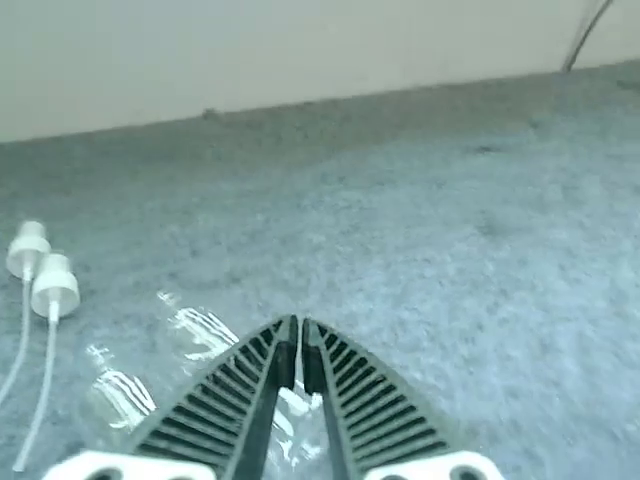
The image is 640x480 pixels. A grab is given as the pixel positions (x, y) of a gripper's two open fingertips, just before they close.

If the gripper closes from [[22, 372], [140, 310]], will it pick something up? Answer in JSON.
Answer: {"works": false, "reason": "misses"}

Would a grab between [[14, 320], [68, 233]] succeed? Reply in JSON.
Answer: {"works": false, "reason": "slips"}

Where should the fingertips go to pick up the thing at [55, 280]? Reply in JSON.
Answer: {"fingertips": [[7, 295], [88, 254]]}

